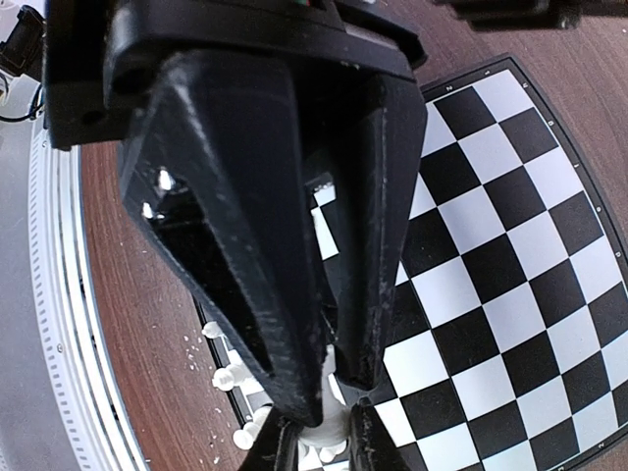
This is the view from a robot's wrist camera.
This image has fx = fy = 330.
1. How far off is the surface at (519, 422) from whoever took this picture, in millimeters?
152 millimeters
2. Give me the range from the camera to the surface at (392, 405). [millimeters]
176 millimeters
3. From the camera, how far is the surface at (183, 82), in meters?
0.040 meters
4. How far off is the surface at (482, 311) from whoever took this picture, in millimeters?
171 millimeters
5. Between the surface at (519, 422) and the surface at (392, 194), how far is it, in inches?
7.1 inches
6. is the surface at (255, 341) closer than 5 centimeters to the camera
Nope
